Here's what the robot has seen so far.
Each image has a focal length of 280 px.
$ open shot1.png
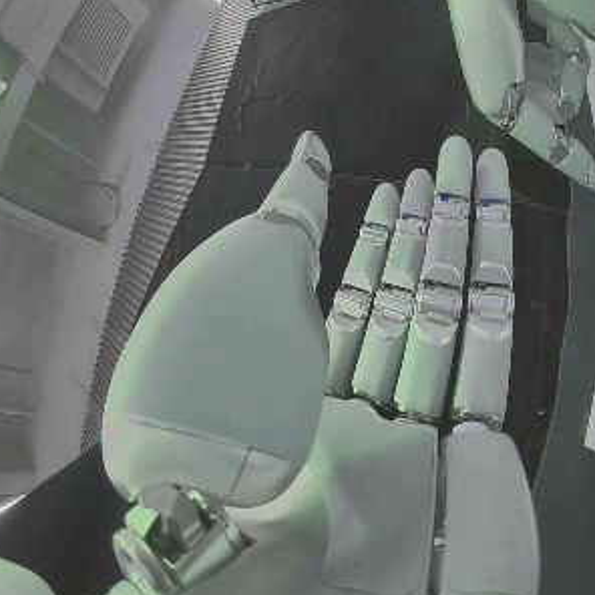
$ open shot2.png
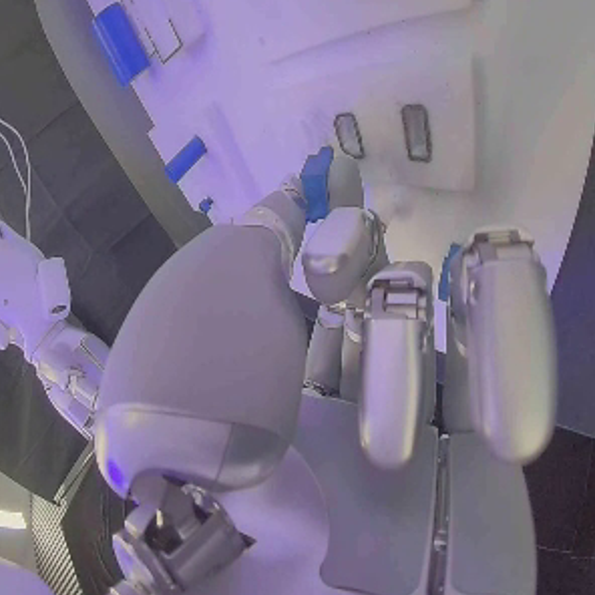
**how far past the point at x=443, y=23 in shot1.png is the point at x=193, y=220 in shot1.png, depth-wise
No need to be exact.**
0.47 metres

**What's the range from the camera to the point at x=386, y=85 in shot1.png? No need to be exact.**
0.76 metres

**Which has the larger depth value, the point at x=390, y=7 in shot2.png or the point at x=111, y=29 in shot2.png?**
The point at x=111, y=29 in shot2.png

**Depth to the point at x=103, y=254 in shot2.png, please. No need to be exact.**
0.96 metres

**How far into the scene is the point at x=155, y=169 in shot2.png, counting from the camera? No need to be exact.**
0.41 metres

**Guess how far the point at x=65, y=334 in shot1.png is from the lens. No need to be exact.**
1.58 metres

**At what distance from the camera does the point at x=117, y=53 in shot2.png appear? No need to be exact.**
0.17 metres

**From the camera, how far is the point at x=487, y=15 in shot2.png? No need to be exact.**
0.06 metres

